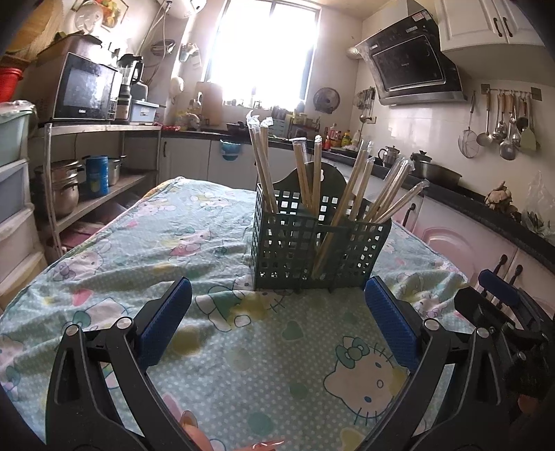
How far is the patterned tablecloth near (146,243) from where the picture was taken in m? Write none for anything that's not in the picture.
Answer:
0.300 meters
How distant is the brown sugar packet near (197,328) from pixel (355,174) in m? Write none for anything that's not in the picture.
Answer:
none
Which lies at a shorter distance from the camera: pixel (321,200) or pixel (400,78)?
Answer:
Pixel (321,200)
How far does the camera sit from the dark green lattice utensil holder in m? Write none for anything that's not in the picture.
Answer:
0.252 meters
I'm wondering how far pixel (320,164) is from pixel (266,135). I need it in m.
Answer:
0.099 meters
